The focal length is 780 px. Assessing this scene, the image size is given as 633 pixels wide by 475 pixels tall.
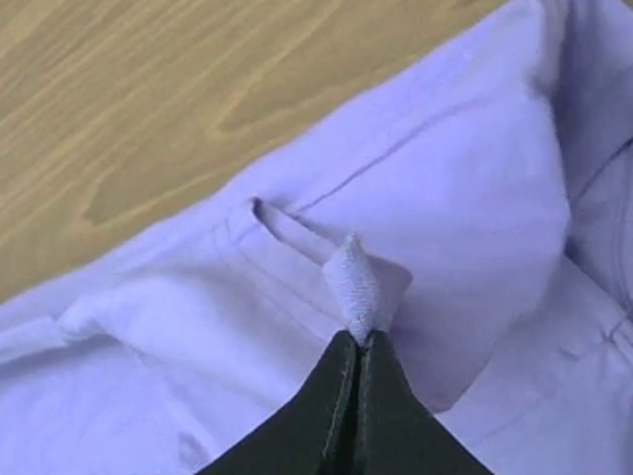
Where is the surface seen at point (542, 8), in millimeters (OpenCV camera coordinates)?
(80, -81, 268)

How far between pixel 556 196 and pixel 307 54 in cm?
15.6

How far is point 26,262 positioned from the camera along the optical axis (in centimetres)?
47.3

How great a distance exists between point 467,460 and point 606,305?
0.604 ft

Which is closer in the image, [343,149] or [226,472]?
[226,472]

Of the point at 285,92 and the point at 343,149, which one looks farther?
the point at 285,92

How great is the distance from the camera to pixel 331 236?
0.300 metres

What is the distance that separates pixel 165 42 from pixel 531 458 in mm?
277

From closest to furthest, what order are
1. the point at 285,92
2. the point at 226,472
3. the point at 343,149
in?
the point at 226,472 < the point at 343,149 < the point at 285,92

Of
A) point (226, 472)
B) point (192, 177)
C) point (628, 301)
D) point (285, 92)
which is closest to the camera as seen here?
point (226, 472)

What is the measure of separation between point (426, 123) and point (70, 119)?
0.829 ft

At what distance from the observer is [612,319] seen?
250 mm

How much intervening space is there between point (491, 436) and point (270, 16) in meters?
0.216

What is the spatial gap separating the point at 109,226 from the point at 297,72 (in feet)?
0.470

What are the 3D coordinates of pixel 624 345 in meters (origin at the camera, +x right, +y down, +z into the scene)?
(0.101, 0.036, 0.247)

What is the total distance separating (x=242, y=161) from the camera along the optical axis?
37.4 cm

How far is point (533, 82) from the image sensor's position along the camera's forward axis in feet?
0.818

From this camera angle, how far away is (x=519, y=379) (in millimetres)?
263

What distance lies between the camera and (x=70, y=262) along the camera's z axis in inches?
17.63

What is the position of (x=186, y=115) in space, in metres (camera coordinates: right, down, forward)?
(-0.064, -0.061, 0.398)

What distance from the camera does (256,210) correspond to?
0.326m

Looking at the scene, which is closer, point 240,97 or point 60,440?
point 240,97

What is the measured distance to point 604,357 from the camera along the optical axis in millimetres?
250
